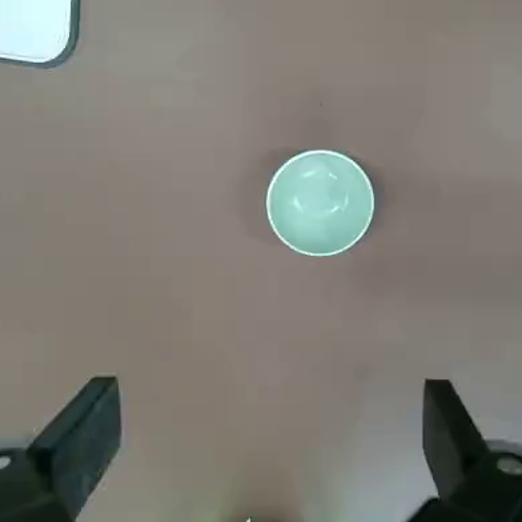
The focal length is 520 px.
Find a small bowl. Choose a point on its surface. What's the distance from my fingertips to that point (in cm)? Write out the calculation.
Where the fingertips would meet: at (274, 388), depth: about 15.6 cm
Small bowl: at (320, 203), depth: about 61.8 cm
Forward = object depth - fingertip depth = 61.8 - 15.6 = 46.2 cm
Right of the fingertips: about 3.0 cm
Down from the fingertips: about -7.1 cm
Distance = sqrt(forward^2 + right^2 + down^2) = sqrt(46.2^2 + 3.0^2 + (-7.1)^2) = 46.8 cm
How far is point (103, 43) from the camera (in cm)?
59.1
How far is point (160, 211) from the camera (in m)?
0.63
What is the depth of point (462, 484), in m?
0.09
